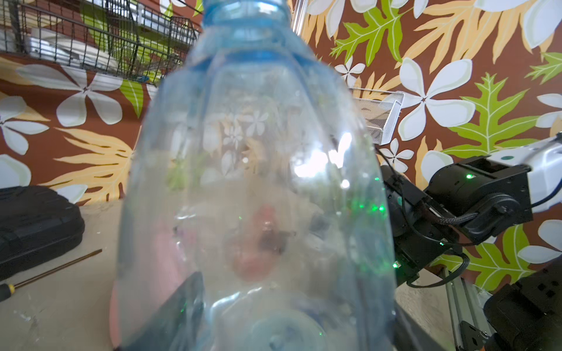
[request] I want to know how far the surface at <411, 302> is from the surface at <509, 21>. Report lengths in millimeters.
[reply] Straight line: 644 millimeters.
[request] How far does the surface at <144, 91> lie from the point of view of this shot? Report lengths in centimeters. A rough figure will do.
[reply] I'd say 47 centimeters.
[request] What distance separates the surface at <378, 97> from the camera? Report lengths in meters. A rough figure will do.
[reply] It's about 0.63 meters away.
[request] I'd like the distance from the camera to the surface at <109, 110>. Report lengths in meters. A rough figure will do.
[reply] Close to 0.43 meters.
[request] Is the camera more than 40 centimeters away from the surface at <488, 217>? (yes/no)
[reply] no
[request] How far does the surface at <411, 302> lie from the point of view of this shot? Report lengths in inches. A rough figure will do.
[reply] Approximately 17 inches.
